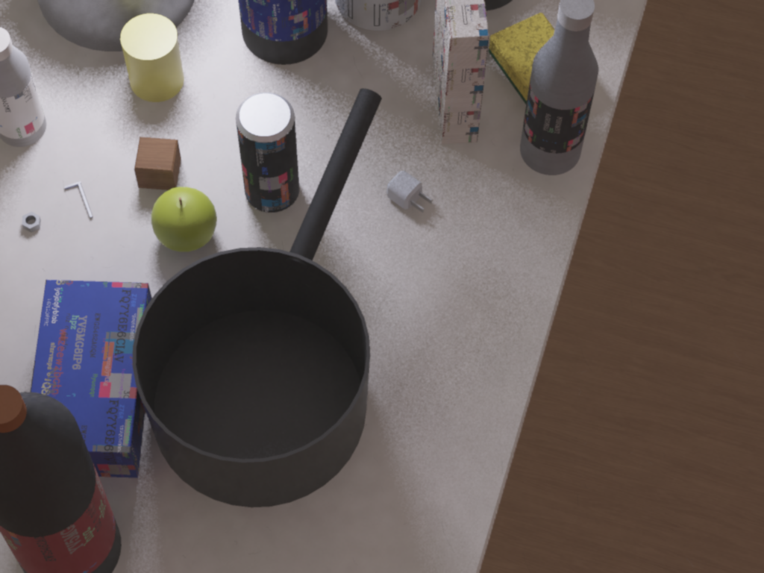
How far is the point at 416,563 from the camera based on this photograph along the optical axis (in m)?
1.439

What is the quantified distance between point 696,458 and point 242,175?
3.797ft

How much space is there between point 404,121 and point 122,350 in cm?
37.9

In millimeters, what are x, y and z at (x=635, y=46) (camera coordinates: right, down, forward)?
(430, -407, 2834)

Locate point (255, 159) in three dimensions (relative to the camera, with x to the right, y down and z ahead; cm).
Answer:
(-11.4, -11.5, 151.0)

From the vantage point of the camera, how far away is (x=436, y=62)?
5.338ft

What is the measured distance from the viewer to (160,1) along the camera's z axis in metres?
1.640

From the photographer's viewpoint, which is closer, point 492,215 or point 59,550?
point 59,550

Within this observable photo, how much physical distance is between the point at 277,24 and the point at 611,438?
1102 mm

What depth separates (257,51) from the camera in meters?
1.671

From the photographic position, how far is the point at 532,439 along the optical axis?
2502 millimetres

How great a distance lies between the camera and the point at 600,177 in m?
2.714

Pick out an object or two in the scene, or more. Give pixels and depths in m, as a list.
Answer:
- box (95,365): 1.457 m
- plug (406,191): 1.581 m

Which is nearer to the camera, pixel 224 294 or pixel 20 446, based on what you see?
pixel 20 446

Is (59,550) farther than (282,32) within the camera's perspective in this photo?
No

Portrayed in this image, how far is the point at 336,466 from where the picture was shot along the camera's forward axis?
145.6 centimetres

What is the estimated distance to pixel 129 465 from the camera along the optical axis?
1.446 m

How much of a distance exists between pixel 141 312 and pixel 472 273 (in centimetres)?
31.3
